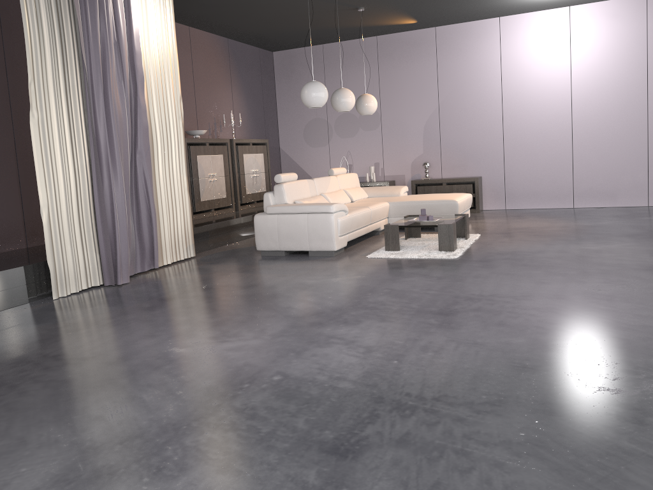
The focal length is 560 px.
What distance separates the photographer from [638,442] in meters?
1.84

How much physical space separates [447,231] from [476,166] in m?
3.98

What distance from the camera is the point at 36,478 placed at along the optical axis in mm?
1863

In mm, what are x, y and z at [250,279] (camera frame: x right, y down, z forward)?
(-648, 538, 4845)

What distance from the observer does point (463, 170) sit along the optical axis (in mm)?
9239

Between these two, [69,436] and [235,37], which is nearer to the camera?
[69,436]

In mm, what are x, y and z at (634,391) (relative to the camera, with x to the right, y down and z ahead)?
(1209, 685, 2220)

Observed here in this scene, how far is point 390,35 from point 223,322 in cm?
716

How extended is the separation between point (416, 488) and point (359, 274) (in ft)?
10.3

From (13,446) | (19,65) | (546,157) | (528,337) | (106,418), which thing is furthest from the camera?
(546,157)

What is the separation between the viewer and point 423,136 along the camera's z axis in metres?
9.44

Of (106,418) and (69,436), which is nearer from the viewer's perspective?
(69,436)

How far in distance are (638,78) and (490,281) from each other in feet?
18.5

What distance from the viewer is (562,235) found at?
616cm

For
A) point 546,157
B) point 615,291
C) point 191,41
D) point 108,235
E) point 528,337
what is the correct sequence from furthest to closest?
point 546,157 → point 191,41 → point 108,235 → point 615,291 → point 528,337

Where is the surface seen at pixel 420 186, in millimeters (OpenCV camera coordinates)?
(1520, -492, 9127)

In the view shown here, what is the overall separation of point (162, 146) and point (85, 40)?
1340mm

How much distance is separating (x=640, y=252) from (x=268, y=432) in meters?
4.16

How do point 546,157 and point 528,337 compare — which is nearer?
point 528,337

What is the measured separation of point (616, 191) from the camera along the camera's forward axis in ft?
27.5

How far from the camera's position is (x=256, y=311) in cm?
379

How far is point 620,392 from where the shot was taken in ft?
7.27

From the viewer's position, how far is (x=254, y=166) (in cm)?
888
